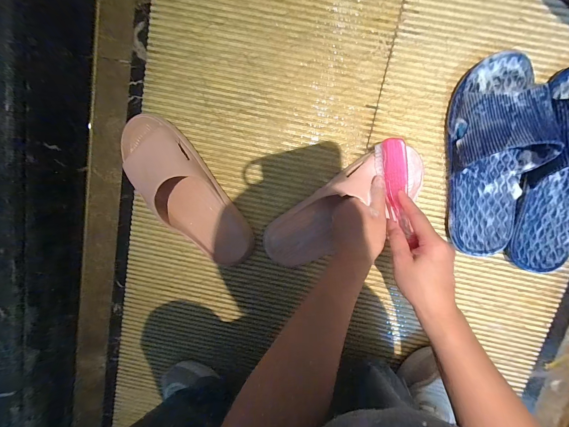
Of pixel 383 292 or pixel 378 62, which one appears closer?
pixel 378 62

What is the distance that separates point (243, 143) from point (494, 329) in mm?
502

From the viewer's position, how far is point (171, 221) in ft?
1.270

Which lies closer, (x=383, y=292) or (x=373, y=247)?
(x=373, y=247)

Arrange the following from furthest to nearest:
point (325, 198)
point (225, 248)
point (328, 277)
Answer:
point (225, 248) → point (325, 198) → point (328, 277)

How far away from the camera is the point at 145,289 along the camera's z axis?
432mm

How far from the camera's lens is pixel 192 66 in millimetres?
370

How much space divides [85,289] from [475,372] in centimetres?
59.4

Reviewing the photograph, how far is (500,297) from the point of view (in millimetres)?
395

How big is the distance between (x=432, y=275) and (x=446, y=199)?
159 millimetres

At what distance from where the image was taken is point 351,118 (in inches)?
14.49

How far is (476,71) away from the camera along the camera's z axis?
0.333 meters

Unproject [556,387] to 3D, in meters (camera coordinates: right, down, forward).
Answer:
(0.469, 0.300, 0.427)

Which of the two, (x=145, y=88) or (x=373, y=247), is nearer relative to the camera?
(x=373, y=247)

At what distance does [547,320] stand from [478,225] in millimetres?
200

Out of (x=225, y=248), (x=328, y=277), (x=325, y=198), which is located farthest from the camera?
(x=225, y=248)

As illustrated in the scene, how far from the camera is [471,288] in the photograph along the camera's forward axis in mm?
395

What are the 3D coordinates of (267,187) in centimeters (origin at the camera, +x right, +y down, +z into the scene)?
(-2.8, -4.2, 39.4)

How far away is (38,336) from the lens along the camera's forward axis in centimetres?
42.0

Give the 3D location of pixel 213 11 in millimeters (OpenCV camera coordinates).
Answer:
(-101, -290, 355)

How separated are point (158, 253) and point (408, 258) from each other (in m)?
0.383

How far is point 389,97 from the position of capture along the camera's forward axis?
1.185ft

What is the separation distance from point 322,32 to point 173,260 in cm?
42.7
